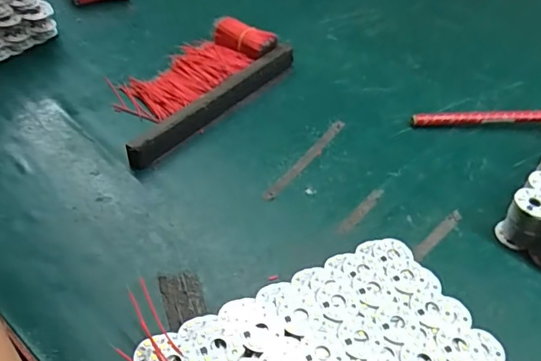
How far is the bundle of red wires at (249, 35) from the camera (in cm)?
54.9
